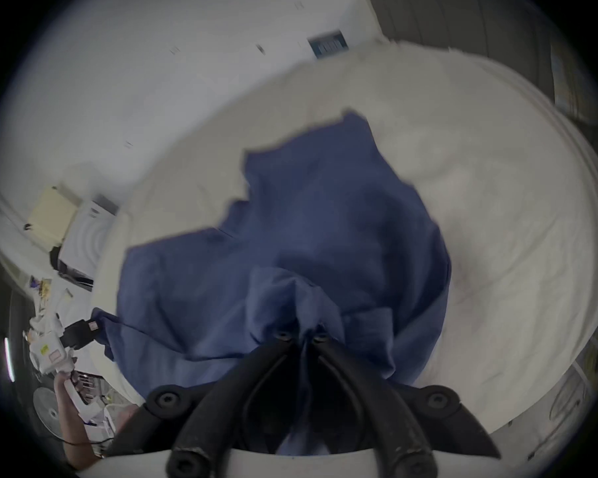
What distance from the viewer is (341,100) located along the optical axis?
9.65 inches

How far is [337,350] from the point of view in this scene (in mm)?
73

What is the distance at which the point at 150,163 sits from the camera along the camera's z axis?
0.913 metres

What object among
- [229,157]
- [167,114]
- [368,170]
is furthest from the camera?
[167,114]

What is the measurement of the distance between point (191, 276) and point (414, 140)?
30.3cm

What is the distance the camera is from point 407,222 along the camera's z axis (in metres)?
0.127

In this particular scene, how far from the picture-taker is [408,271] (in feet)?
0.373

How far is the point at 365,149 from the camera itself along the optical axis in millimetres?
174

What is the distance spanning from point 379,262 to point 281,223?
0.308 ft

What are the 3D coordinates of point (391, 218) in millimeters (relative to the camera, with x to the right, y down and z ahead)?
(72, -17, 134)

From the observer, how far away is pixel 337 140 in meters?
0.194

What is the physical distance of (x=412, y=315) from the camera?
10.2 centimetres

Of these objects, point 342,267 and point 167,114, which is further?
point 167,114

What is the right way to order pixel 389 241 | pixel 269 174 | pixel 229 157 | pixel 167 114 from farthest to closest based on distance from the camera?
1. pixel 167 114
2. pixel 229 157
3. pixel 269 174
4. pixel 389 241

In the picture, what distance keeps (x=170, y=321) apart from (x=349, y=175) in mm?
273

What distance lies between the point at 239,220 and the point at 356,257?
5.28 inches

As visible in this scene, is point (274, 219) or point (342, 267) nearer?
point (342, 267)

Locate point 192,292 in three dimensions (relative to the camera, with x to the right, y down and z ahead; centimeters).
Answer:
(-12.8, 6.4, 19.7)

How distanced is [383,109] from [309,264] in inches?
8.90

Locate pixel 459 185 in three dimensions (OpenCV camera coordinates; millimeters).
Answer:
(139, -47, 120)

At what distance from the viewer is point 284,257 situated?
0.158m

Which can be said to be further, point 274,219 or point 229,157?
point 229,157

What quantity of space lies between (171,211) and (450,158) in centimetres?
44.9
